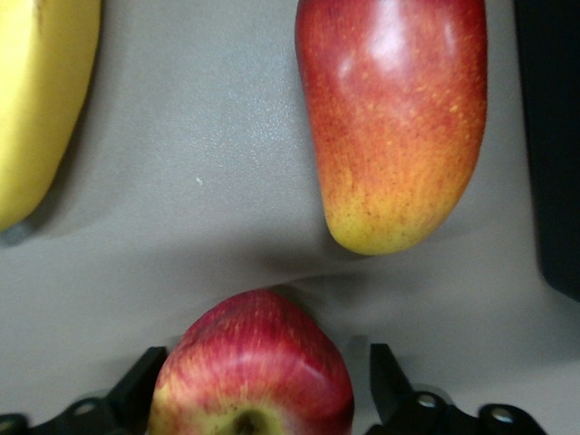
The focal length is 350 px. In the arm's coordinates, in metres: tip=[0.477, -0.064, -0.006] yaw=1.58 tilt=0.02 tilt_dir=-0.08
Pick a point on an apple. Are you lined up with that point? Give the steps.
Apple: at (251, 367)
Going straight down, the gripper lands at: (270, 353)
Gap right in the image ≈ -0.001 m
Gap up in the image ≈ 0.024 m (measured in the arm's xy plane; from this camera angle, the point appears below the landing spot)
Image right, in the arm's axes = (cos(yaw), sin(yaw)) = (cos(1.58), sin(1.58)) = (-0.009, 1.000)
Image up, in the arm's axes = (-sin(yaw), cos(yaw)) = (-1.000, -0.009)
Move = gap right * image right + gap up * image up = -0.001 * (-0.009, 1.000) + 0.024 * (-1.000, -0.009) = (-0.024, -0.001) m
Goal = tip + move = (0.477, -0.064) + (-0.024, -0.001) = (0.453, -0.065) m
Distance to move = sqrt((-0.024)^2 + (-0.001)^2) = 0.024 m
Lined up (within 0.02 m)? 0.024 >= 0.02, so no
